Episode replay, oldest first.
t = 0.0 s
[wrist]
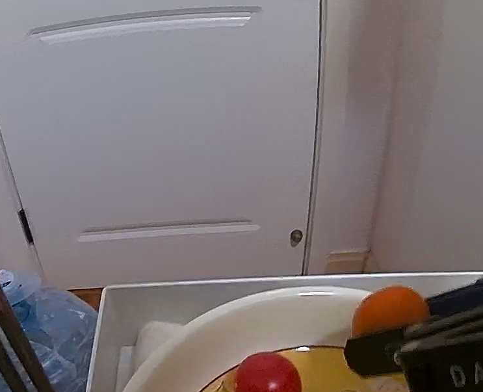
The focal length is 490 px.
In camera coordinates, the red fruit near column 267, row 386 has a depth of 20.0 centimeters.
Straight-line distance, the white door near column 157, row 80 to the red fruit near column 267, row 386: 95.6 centimeters.
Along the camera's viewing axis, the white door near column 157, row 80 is 107.0 centimeters out.
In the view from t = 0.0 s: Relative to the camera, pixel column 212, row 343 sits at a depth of 22.0 centimeters.
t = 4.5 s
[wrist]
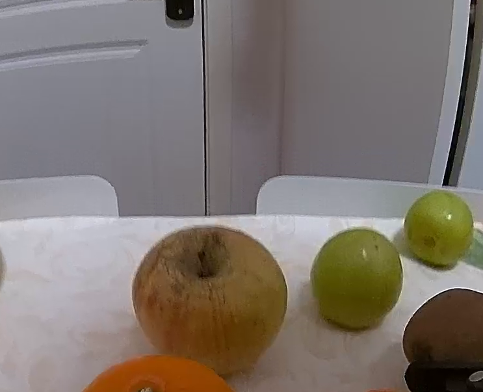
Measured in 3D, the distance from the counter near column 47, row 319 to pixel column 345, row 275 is 16.8 centimeters.
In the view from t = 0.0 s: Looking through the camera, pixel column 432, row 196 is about 97.7 centimeters away.
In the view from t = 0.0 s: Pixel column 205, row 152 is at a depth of 117.2 centimeters.
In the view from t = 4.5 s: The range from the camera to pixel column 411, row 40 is 48.5 centimeters.
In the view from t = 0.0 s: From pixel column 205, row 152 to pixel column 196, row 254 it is 31.2 centimeters.
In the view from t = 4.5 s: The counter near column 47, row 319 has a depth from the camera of 25.3 centimeters.
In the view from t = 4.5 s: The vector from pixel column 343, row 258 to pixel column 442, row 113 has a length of 25.1 centimeters.
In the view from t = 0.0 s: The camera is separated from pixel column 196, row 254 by 132.8 centimeters.
